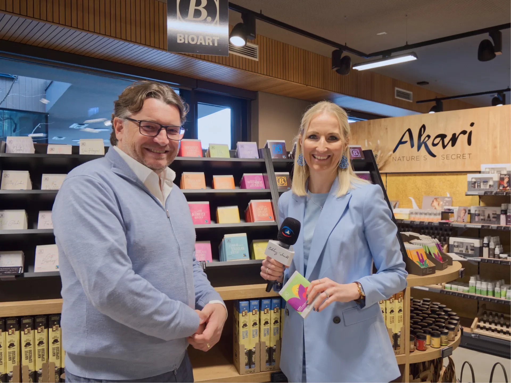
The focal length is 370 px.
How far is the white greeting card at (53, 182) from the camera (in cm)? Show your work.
Opposite edges: (42, 175), (66, 175)
Actual size ≈ 16.1 cm
Apparent size = 66 − 42 = 24 px
Depth = focal length × actual size ÷ apparent size = 370 × 16.1 ÷ 24 = 248.2 cm
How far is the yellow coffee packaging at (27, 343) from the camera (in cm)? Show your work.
Opposite edges: (28, 316), (29, 378)
Actual size ≈ 33.9 cm
Apparent size = √((29 − 28)² + (378 − 316)²) = 62 px
Depth = focal length × actual size ÷ apparent size = 370 × 33.9 ÷ 62 = 202.3 cm
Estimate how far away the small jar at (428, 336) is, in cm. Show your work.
Opposite edges: (426, 328), (430, 345)
Actual size ≈ 13.0 cm
Apparent size = √((430 − 426)² + (345 − 328)²) = 17 px
Depth = focal length × actual size ÷ apparent size = 370 × 13.0 ÷ 17 = 282.9 cm
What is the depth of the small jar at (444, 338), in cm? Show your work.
Opposite edges: (444, 328), (445, 346)
Actual size ≈ 13.2 cm
Apparent size = √((445 − 444)² + (346 − 328)²) = 18 px
Depth = focal length × actual size ÷ apparent size = 370 × 13.2 ÷ 18 = 271.3 cm
